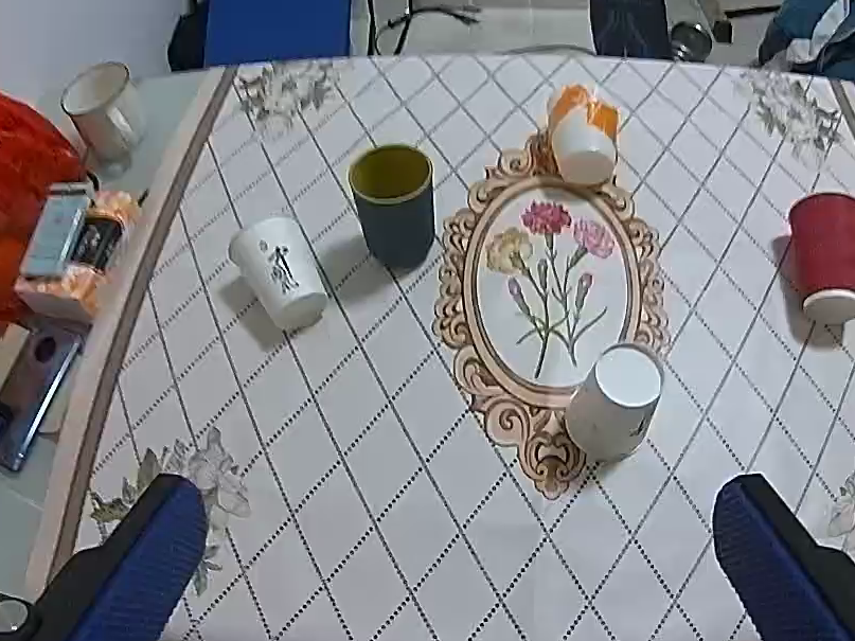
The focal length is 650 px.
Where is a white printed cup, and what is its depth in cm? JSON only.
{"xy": [279, 271], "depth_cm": 54.7}
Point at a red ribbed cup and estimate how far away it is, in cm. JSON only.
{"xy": [827, 255], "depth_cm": 53.9}
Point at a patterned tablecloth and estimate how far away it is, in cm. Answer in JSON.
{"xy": [345, 526], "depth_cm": 48.3}
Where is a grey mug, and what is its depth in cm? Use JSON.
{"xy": [104, 107], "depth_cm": 65.1}
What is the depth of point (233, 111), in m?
0.75
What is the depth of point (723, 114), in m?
0.72
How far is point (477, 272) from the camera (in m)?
0.61
